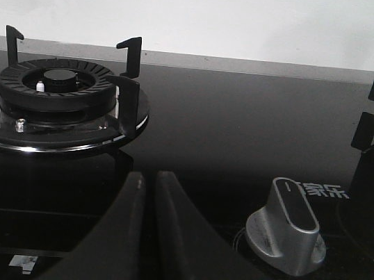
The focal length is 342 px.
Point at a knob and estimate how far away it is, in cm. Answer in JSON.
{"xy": [287, 225], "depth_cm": 17.2}
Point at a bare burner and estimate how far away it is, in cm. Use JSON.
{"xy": [55, 95], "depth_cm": 28.8}
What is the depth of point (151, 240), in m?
0.136
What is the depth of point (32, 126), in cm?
28.8
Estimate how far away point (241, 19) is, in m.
0.569
